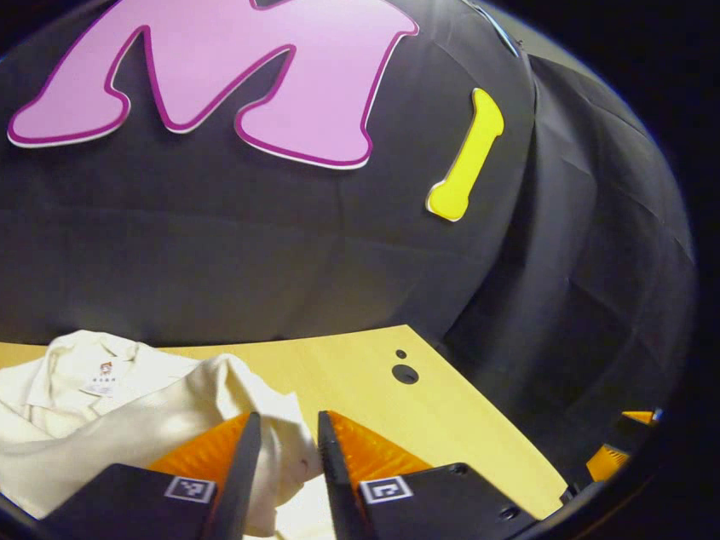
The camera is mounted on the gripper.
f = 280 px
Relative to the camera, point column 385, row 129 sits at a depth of 29.1 cm.
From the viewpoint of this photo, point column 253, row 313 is 36.4 cm away.
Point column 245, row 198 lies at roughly 25.0 cm from the camera.
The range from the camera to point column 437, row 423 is 37.9 cm.
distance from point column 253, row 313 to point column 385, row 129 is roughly 33.4 cm
